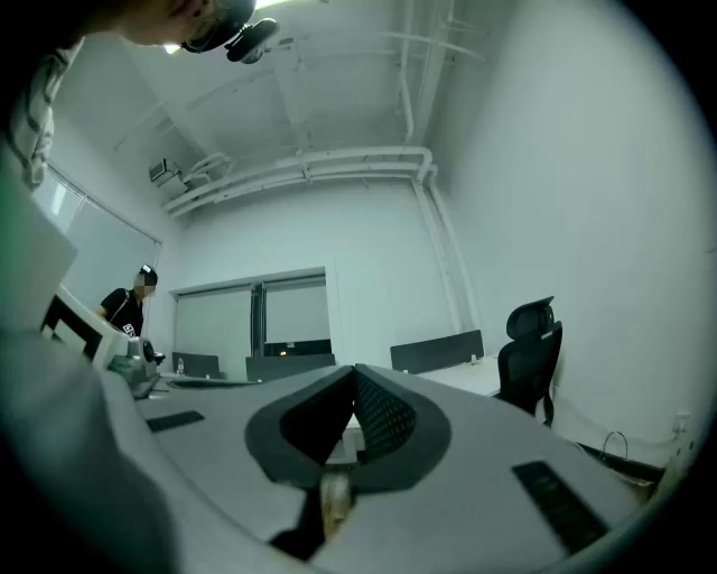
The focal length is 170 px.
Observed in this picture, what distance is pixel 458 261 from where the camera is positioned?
1.494 metres

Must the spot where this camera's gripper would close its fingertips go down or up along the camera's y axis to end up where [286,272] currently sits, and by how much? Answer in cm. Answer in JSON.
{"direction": "up", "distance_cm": 17.2}

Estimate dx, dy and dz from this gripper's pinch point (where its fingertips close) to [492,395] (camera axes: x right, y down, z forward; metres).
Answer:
(0.673, 0.487, 0.507)

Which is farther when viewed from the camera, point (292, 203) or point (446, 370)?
point (292, 203)

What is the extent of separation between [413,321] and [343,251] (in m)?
0.906

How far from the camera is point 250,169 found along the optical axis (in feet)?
4.536

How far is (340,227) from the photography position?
1.677m

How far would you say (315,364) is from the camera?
124.5 cm

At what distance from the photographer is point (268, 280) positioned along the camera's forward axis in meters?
1.672

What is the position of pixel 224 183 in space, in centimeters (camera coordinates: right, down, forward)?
(-143.5, -110.9, 140.6)

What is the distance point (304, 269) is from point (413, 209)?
4.351 ft

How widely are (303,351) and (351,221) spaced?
4.534 feet

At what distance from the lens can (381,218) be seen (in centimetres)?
169.4

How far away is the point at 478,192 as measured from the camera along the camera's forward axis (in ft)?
4.125

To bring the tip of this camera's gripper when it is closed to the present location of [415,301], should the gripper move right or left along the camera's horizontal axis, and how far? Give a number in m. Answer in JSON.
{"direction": "right", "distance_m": 0.524}

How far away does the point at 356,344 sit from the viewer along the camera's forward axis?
137.2cm

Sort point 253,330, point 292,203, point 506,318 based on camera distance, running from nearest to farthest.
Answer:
point 506,318 → point 253,330 → point 292,203

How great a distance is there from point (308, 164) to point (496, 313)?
7.579 ft

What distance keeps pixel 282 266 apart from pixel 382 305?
102.0cm

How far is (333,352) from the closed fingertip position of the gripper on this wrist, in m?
1.343

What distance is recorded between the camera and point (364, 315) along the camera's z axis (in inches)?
56.53

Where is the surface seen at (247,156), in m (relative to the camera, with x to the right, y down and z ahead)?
(-1.477, -1.737, 1.725)

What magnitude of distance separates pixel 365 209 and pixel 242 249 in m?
1.423

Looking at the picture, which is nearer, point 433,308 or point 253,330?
point 433,308

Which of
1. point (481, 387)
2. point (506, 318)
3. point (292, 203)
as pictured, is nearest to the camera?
point (481, 387)

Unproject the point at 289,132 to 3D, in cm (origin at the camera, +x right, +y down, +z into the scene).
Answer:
(-83.2, -189.3, 160.7)

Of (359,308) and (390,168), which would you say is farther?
(390,168)
